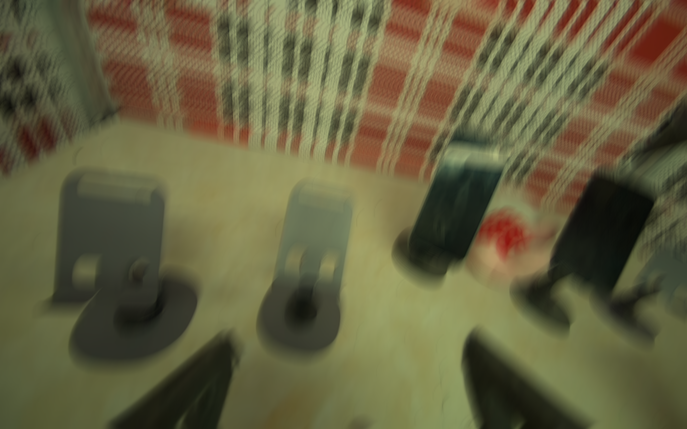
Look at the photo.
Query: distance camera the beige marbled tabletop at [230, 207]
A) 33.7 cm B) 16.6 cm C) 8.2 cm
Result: A
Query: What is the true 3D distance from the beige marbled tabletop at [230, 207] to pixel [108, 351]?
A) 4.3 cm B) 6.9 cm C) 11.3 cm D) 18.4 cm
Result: D
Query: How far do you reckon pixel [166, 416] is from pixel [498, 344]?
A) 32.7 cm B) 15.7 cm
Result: A
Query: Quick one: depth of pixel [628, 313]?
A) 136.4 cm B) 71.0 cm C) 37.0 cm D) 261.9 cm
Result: C
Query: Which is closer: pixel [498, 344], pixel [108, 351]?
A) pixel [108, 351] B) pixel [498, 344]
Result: A
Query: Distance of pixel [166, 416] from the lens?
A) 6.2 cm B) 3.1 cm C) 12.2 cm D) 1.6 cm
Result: A
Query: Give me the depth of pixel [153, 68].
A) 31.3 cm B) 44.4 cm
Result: B
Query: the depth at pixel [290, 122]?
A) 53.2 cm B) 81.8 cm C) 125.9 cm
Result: A
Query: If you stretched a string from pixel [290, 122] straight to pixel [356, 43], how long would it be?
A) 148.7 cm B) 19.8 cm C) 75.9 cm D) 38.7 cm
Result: B
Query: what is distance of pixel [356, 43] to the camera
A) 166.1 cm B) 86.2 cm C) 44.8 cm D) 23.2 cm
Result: C
